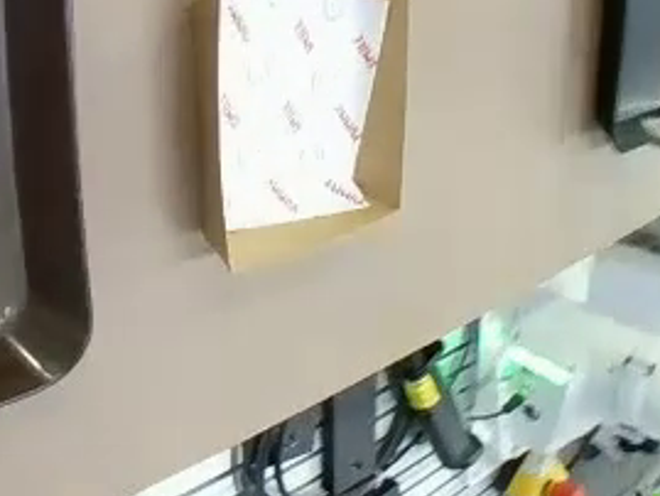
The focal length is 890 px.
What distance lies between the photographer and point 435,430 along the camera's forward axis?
35.36 inches

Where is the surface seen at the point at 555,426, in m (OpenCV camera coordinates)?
(0.265, 0.211, 1.011)

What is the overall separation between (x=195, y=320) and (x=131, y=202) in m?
0.081

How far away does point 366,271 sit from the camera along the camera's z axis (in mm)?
554

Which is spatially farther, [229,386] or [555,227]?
[555,227]

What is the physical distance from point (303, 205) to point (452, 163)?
138 millimetres

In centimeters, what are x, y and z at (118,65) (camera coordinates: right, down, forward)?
(-9.6, -8.2, 38.8)

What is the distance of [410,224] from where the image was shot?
574 mm

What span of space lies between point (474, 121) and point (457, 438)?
0.433m

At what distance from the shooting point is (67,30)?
1.092 ft

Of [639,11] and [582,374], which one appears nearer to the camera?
[639,11]

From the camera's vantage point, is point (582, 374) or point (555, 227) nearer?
point (555, 227)

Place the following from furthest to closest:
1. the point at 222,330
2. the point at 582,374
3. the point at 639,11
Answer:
the point at 582,374 > the point at 639,11 > the point at 222,330

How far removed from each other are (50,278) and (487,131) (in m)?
0.339

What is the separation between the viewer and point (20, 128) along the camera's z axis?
354 millimetres

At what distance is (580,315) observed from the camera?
3.241 feet

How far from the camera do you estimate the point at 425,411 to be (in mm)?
875

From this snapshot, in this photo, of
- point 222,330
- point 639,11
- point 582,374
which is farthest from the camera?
point 582,374

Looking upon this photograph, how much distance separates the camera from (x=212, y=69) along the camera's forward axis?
0.404 m

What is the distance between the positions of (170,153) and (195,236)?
48 millimetres

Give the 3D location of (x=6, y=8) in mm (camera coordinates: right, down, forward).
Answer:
(-132, -96, 336)

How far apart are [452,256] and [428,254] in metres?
0.031

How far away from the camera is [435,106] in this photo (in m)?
0.558
